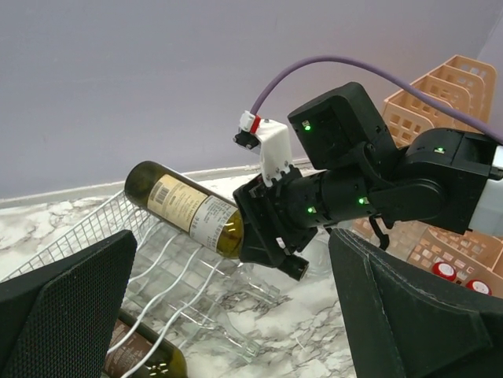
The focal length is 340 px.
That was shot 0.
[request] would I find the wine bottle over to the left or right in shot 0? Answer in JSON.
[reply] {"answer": "left"}
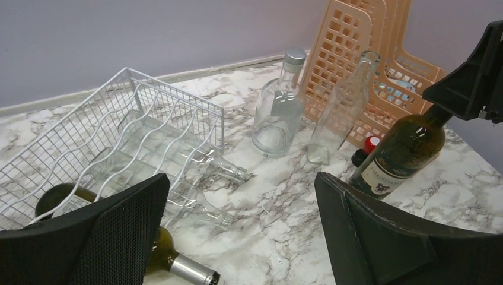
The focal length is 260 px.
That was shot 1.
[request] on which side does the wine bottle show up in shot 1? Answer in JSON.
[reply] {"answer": "right"}
